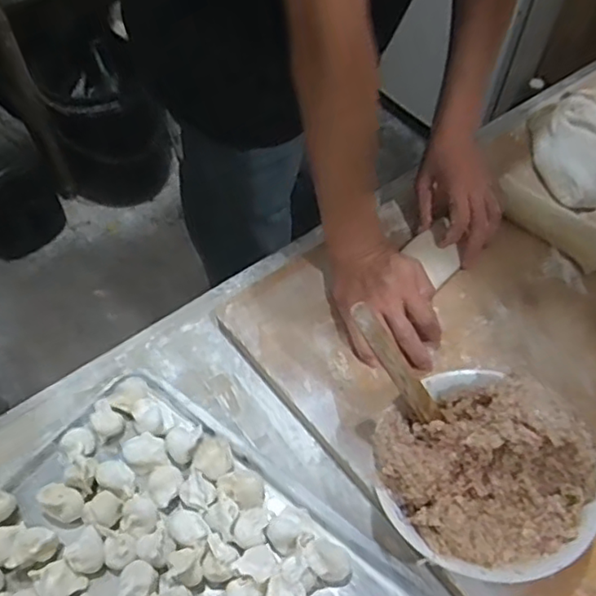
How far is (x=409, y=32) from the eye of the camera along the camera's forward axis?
71.71 inches

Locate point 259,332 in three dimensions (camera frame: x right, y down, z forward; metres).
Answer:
(-0.045, 0.042, 0.690)

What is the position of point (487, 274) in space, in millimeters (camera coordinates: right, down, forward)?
(215, -21, 728)

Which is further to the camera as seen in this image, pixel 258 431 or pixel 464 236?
pixel 464 236

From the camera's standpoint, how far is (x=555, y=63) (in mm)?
1811

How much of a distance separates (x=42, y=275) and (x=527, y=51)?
1445mm

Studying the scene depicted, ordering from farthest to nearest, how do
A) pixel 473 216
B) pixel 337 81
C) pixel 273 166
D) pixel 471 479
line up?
pixel 273 166
pixel 473 216
pixel 337 81
pixel 471 479

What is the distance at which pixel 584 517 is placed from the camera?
1.656 ft

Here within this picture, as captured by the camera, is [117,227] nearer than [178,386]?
No

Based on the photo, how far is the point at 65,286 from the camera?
68.11 inches

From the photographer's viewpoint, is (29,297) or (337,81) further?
(29,297)

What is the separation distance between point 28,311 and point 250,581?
1.386 m

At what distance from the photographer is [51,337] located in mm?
1627

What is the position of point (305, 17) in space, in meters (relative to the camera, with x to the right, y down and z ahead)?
(0.003, -0.214, 0.528)

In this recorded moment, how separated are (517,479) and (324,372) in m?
0.236

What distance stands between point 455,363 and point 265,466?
0.236m

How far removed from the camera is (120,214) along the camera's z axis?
186.6 centimetres

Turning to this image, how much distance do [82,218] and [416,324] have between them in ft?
4.780

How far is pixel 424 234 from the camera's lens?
761mm

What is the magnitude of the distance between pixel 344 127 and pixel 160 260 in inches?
49.12

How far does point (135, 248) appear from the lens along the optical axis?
179.2cm

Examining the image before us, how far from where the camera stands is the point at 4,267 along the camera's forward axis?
69.25 inches

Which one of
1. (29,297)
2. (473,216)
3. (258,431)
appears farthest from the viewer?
(29,297)
